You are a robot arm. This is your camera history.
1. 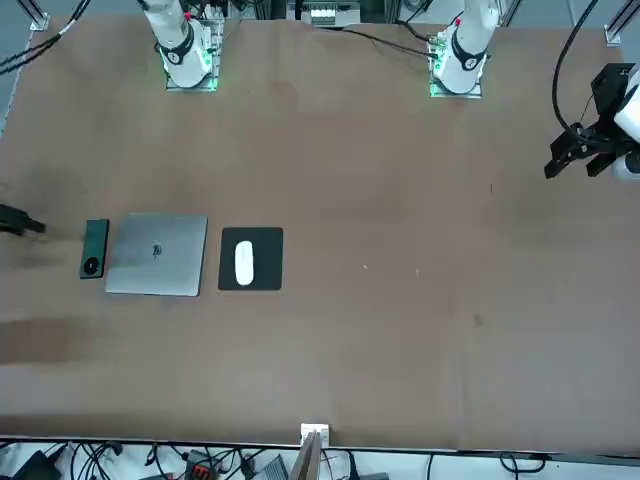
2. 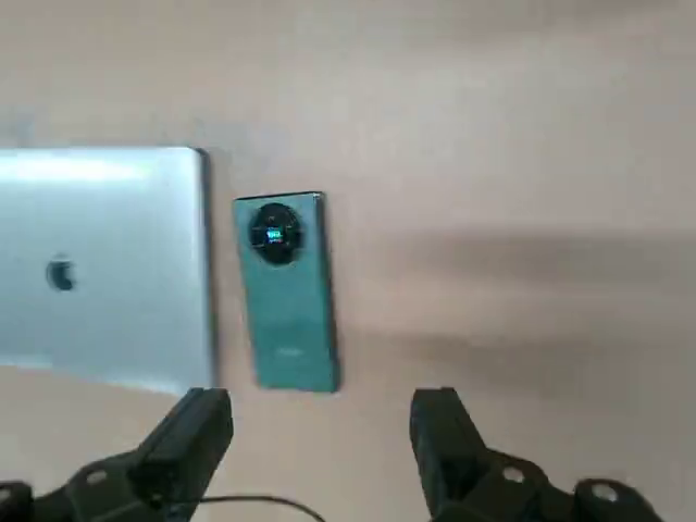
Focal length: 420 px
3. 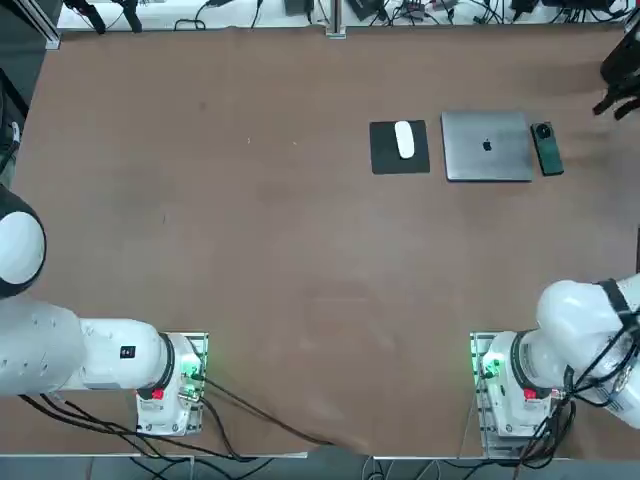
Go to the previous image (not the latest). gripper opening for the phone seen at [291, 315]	7 centimetres
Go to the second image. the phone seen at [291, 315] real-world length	15 centimetres
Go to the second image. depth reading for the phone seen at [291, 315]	32 centimetres
